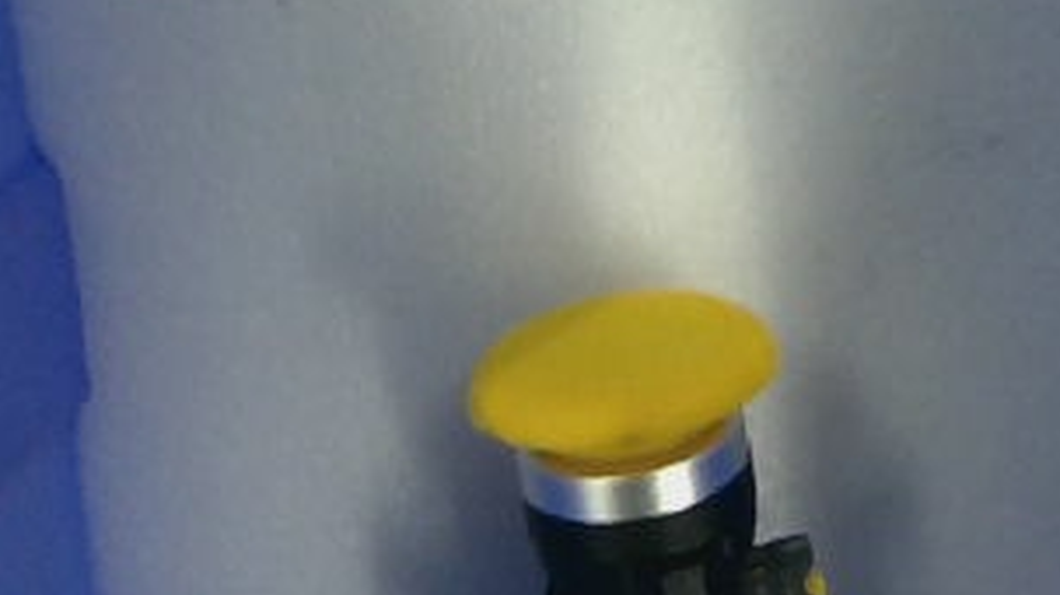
- Estimate how far from the lens the yellow button near (x=620, y=383) is. Measure in metres.
= 0.202
- How wide should I open the fingers to get around the yellow button near (x=620, y=383)? Measure in metres.
= 0.036
